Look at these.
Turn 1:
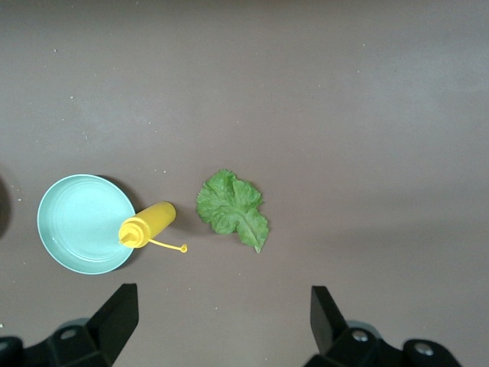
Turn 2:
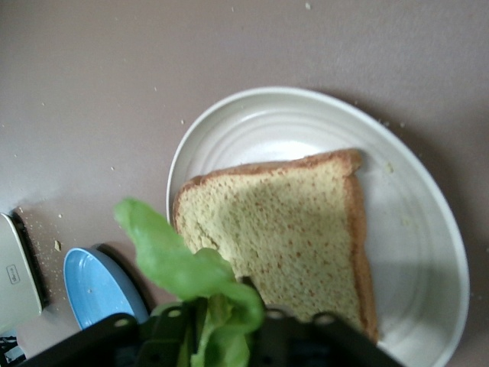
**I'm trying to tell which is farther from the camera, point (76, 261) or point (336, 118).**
point (76, 261)

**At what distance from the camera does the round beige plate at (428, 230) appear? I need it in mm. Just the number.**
140

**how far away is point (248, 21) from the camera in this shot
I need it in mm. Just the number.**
185

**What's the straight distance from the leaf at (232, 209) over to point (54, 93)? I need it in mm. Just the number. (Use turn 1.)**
404

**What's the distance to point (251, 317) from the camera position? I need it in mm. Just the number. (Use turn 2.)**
121

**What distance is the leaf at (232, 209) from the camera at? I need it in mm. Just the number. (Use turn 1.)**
557

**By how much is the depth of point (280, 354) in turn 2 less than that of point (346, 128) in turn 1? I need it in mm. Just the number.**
448

